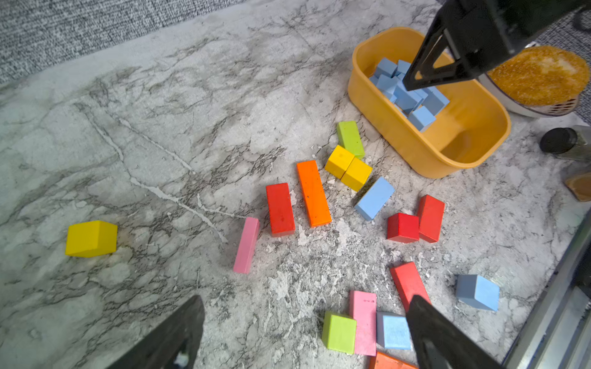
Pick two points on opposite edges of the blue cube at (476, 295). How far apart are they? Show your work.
True span ≈ 3.6 cm
Edges: (475, 307), (480, 276)
Span in the image = √((480 - 475)² + (307 - 276)²) = 31 px
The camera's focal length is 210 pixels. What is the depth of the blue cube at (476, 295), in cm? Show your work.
Depth = focal length · true span / span in the image = 210 · 3.6 / 31 = 24.4 cm
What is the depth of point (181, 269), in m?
0.24
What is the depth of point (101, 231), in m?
0.22
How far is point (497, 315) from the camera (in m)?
0.27
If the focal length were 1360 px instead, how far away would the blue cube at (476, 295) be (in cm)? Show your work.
Depth = focal length · true span / span in the image = 1360 · 3.6 / 31 = 157.9 cm
